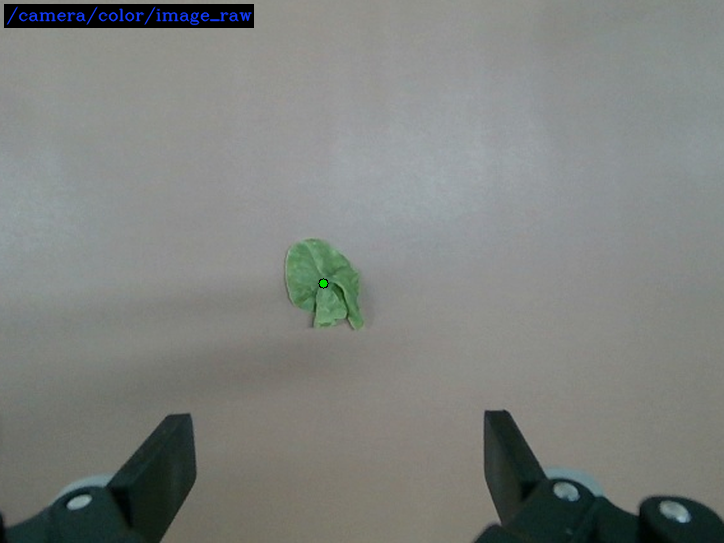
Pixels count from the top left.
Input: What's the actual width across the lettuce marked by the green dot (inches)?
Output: 3.6 inches
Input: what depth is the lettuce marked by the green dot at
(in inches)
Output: 24.4 inches
